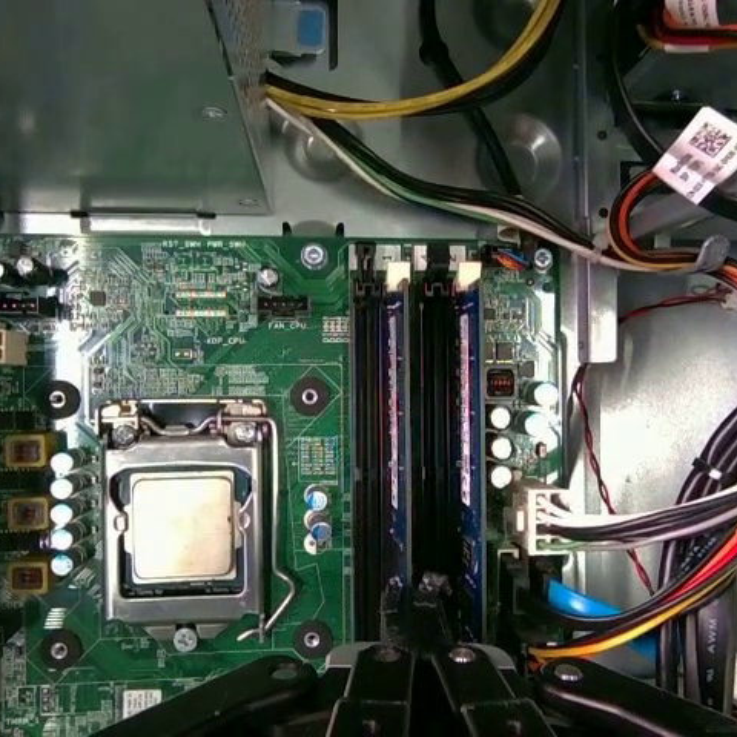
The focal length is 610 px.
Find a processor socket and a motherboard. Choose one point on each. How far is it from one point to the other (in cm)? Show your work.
Processor socket: at (183, 524), depth ≈ 17.9 cm
Motherboard: at (177, 323), depth ≈ 18.6 cm
Offset across the image ≈ 6.0 cm
Depth offset = 18.6 − 17.9 = 0.7 cm
Distance = √(offset across the image² + depth offset²) = √(6.0² + 0.7²) = 6.0 cm
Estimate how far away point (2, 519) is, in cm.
18.0
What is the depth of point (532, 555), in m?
0.182
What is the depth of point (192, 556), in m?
0.180
